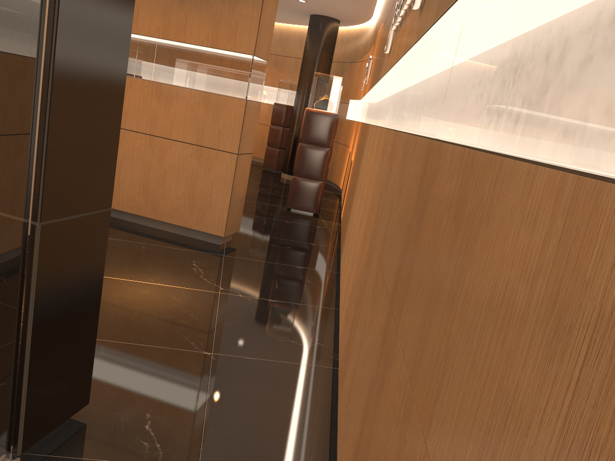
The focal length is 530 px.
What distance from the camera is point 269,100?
1294 cm

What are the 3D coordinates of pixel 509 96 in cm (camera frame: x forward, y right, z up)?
(88, 33, 22)

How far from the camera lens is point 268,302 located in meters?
4.07

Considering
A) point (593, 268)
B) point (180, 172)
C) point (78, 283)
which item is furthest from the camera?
point (180, 172)

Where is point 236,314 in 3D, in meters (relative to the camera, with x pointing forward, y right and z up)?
(3.71, -0.50, -0.59)

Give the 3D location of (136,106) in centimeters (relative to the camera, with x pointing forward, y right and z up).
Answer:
(526, -169, 123)

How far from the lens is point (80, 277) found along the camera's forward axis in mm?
2038

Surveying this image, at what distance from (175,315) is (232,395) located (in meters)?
0.98

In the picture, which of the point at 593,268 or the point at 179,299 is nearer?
the point at 593,268

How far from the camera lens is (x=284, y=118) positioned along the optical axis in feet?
38.3

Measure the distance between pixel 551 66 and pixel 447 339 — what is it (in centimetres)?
47

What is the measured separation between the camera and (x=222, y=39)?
16.2 ft

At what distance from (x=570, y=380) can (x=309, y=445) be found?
211 centimetres

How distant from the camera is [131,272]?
4117 millimetres

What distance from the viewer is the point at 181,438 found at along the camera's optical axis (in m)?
2.29

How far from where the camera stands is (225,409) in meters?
2.57

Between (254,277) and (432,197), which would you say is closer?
(432,197)

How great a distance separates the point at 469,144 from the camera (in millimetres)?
1077

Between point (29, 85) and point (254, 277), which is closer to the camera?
point (29, 85)

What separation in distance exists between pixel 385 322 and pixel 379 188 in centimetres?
123

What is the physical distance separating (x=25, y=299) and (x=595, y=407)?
1.82 meters

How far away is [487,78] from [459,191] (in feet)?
0.74

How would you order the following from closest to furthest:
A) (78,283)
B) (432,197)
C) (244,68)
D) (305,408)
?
(432,197), (78,283), (305,408), (244,68)
